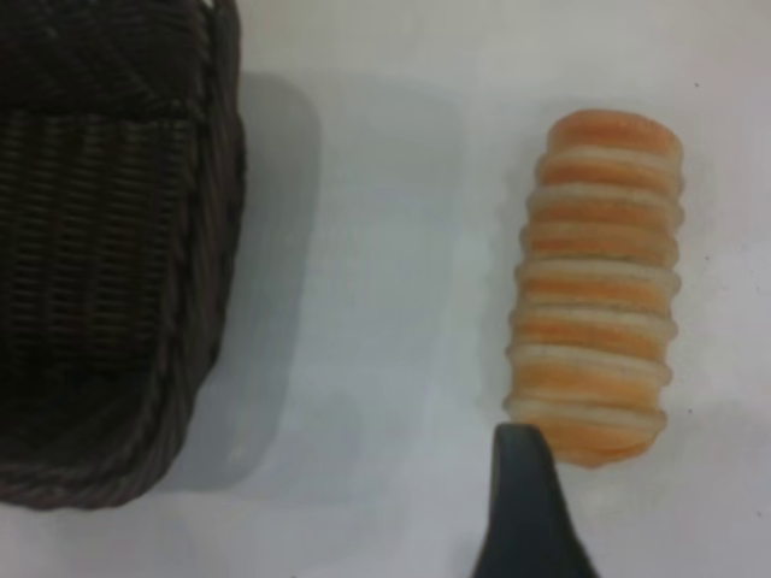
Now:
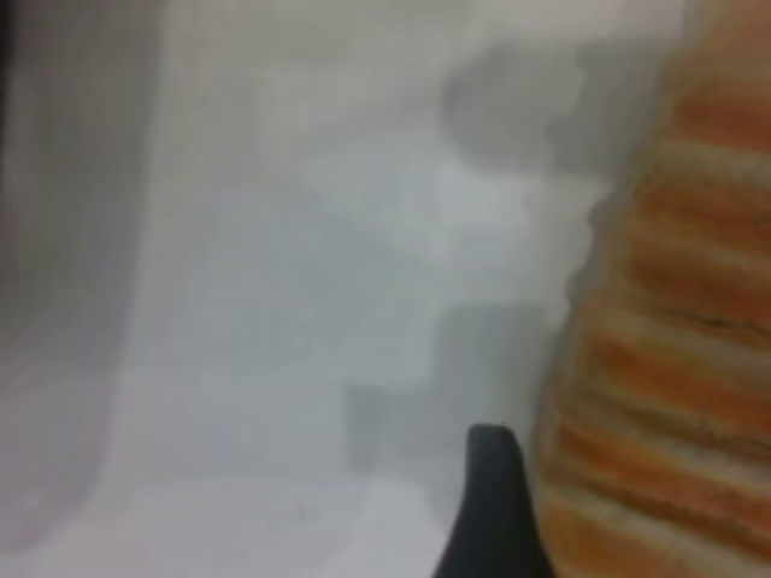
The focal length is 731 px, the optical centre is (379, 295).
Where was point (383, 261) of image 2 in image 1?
[428, 283]
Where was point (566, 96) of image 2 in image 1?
[507, 198]
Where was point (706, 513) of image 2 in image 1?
[586, 335]
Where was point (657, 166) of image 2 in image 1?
[541, 202]
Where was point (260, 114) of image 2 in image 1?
[363, 222]
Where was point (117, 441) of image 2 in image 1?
[292, 395]
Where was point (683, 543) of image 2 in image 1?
[579, 352]
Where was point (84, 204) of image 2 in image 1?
[278, 273]
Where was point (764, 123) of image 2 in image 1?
[577, 174]
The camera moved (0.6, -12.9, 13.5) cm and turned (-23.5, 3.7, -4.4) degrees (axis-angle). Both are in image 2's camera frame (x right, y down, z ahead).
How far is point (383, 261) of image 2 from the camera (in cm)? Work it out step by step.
Same point in image 1: (428, 283)
Lens distortion: small
With the camera's turn undone = (428, 283) rotated by (23.5, -3.7, 4.4) degrees = (396, -34)
Disparity in y = -34 - 261 = -295 px
Pixels from centre = -34 - 295 = -329 px
Depth = (focal length × move down - pixels from centre × move ahead) / disparity = (731 × (-12.9) - (-329) × 13.5) / (-295) = (-9429.9 - (-4441.5)) / (-295) = -4988.4 / (-295) = 16.9 cm
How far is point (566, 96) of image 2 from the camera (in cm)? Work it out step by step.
Same point in image 1: (507, 198)
Lens distortion: small
With the camera's turn undone = (507, 198) rotated by (23.5, -3.7, 4.4) degrees = (495, -131)
Disparity in y = -131 - 96 = -227 px
Pixels from centre = -131 - 295 = -426 px
Depth = (focal length × move down - pixels from centre × move ahead) / disparity = (731 × (-12.9) - (-426) × 13.5) / (-227) = (-9429.9 - (-5751)) / (-227) = -3678.9 / (-227) = 16.2 cm
